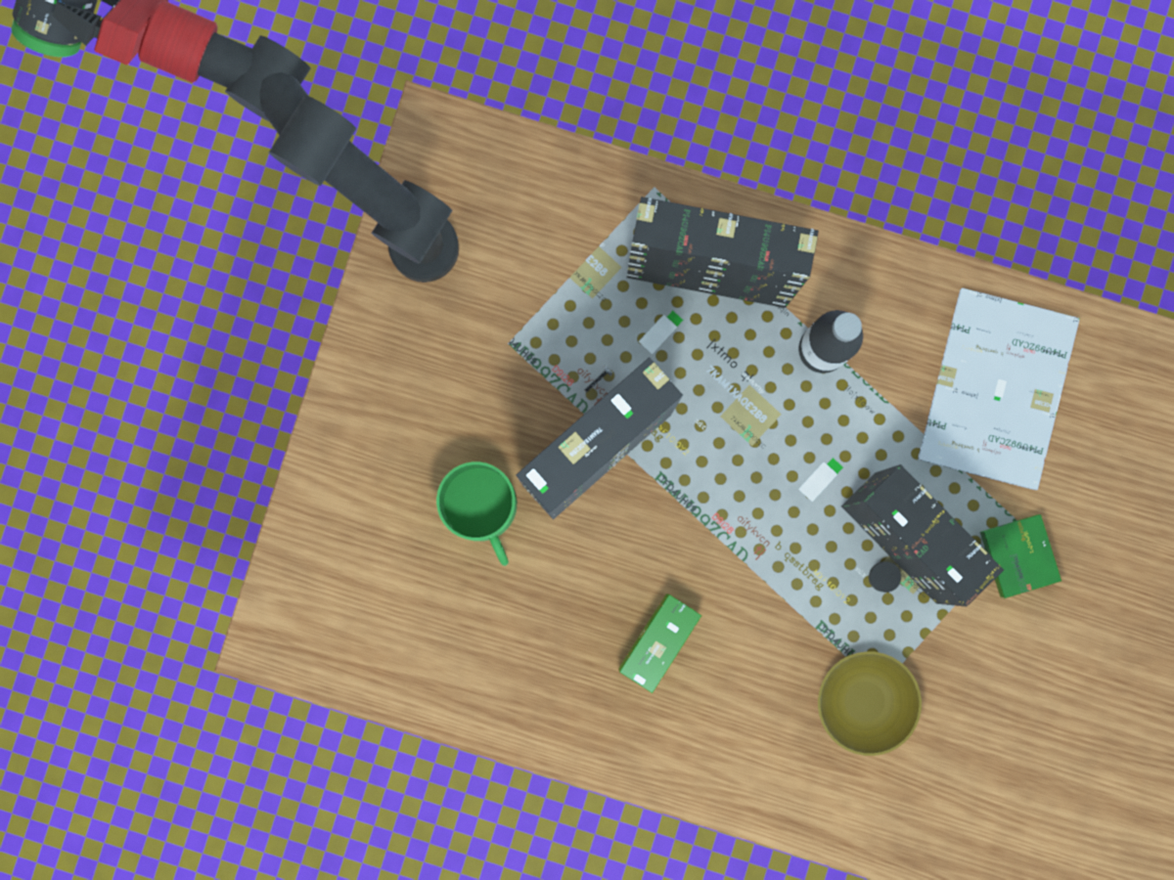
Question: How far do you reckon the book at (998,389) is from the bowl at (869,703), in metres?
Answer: 0.4m.

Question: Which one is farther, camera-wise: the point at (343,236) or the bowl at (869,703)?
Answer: The point at (343,236).

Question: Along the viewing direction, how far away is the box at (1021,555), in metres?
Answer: 2.4m.

